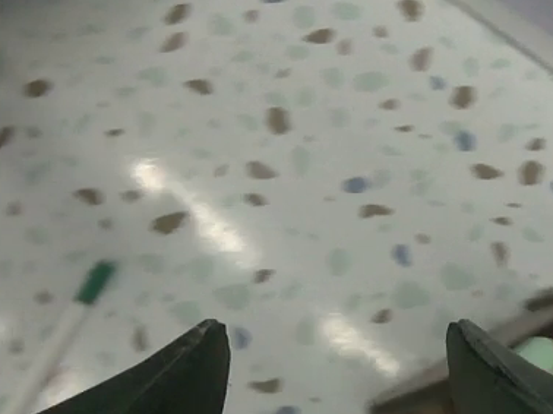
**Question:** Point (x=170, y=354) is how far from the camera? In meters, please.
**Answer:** 0.115 m

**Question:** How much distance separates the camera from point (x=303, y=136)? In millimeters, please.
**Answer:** 405 mm

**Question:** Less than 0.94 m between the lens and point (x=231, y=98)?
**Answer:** yes

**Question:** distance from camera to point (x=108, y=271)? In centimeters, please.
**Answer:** 39.2 cm

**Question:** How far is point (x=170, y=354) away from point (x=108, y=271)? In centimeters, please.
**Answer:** 29.1 cm

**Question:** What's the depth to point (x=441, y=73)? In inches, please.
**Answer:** 16.0 in

